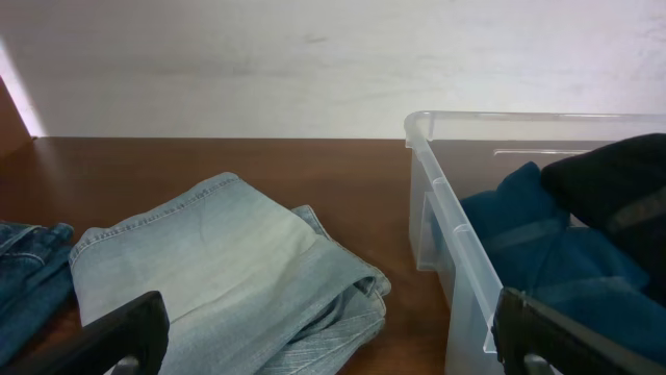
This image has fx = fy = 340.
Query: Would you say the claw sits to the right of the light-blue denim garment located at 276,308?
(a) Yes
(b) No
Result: a
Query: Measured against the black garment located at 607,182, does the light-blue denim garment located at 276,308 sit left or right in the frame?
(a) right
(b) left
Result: b
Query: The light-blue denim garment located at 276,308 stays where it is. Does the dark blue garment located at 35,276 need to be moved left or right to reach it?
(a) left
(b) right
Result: b
